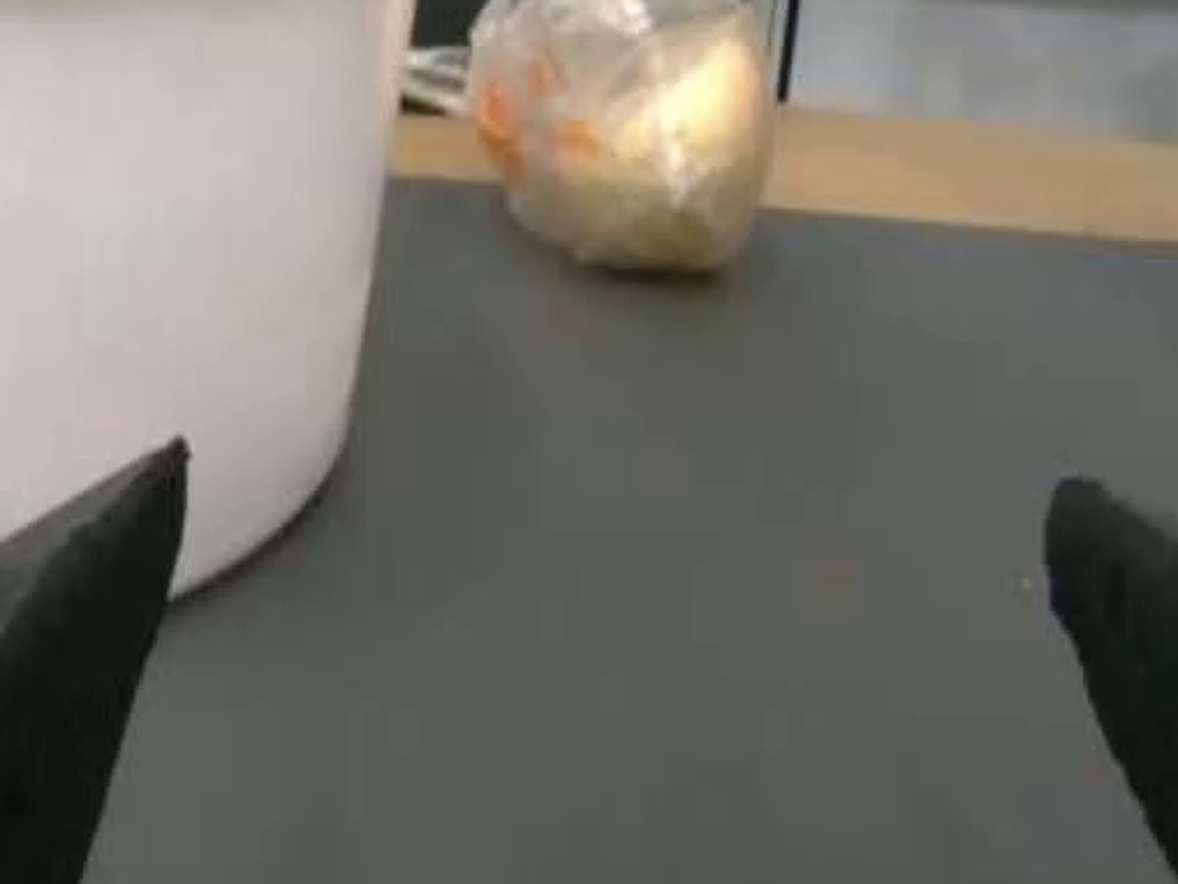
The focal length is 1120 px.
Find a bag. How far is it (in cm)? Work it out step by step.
Position in the image: (616, 84)
Endpoints: (470, 106), (771, 106)
Apparent size = 771 - 470 = 301 px
Physical size ≈ 10.4 cm
Distance from the camera = focal length * physical size / apparent size = 1120 * 10.4 / 301 = 38.7 cm
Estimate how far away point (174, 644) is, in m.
0.188
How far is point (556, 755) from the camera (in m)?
0.178
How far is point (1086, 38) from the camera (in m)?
3.092
